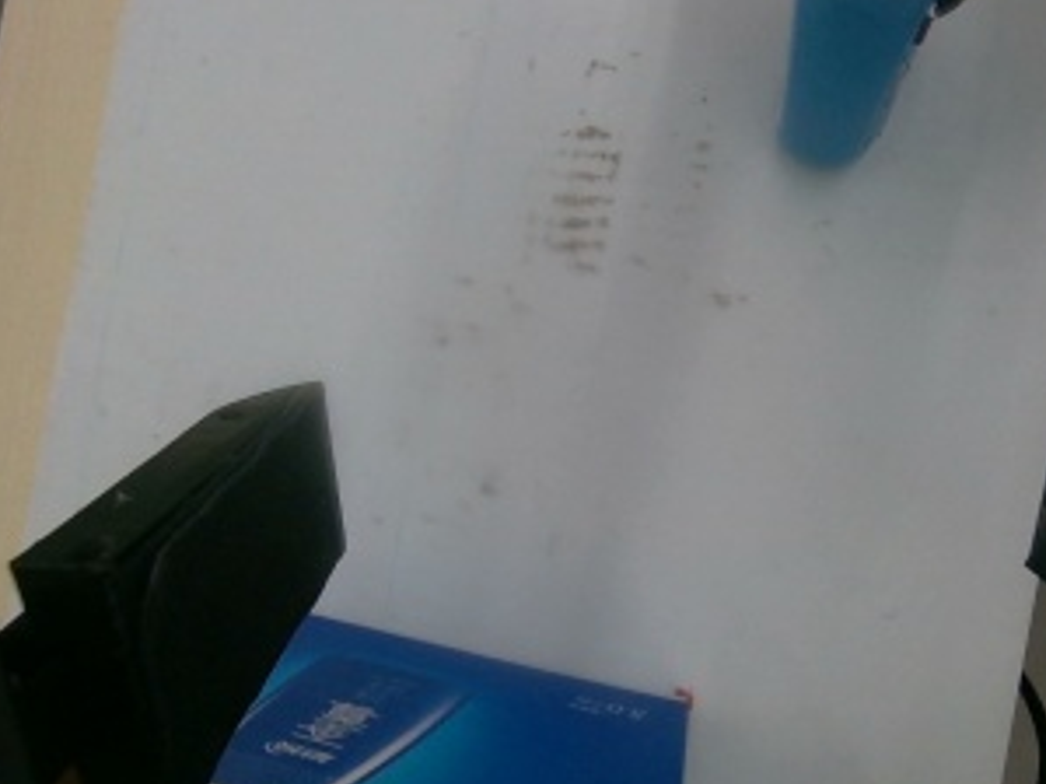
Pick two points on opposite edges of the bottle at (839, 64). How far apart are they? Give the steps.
Actual span: about 3.9 cm
Endpoints: (791, 59), (906, 71)
Span in pixels = sqrt((906 - 791)^2 + (71 - 59)^2) = 116 px
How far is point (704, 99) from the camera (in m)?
0.366
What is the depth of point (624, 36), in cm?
37.2
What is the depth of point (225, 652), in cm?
7.1
